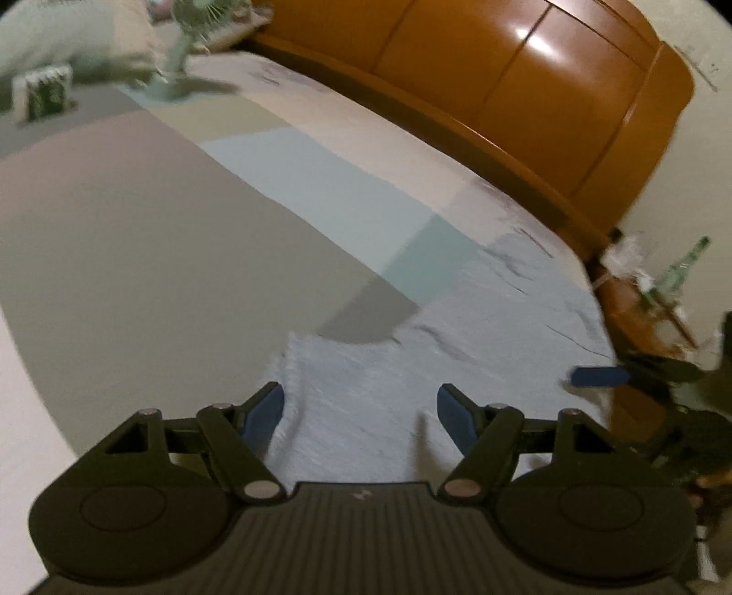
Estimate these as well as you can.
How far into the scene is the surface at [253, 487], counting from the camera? 6.2 cm
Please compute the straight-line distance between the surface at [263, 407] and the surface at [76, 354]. 11.6 cm
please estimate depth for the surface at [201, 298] 19.2 cm
